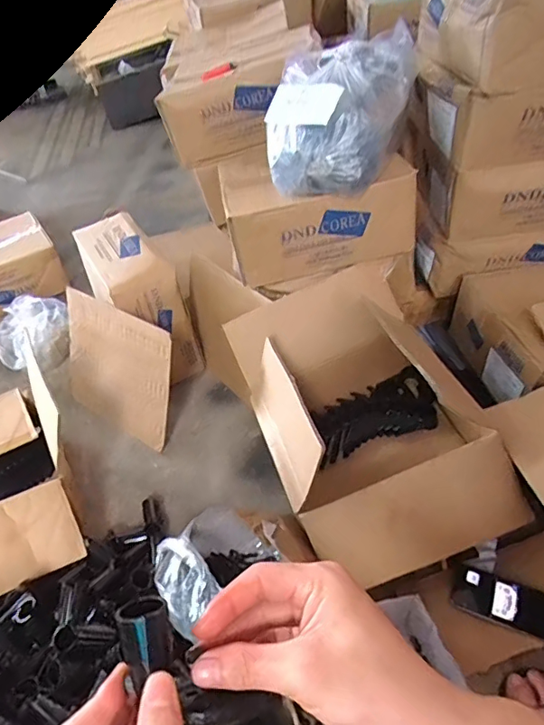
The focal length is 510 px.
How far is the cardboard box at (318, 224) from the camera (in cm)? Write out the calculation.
Opposite edges: (225, 221), (415, 221)
Actual span ~ 37.0 cm
Span in pixels = 415 - 225 = 190 px
Depth = focal length * actual span / span in pixels = 510 * 37.0 / 190 = 99.3 cm
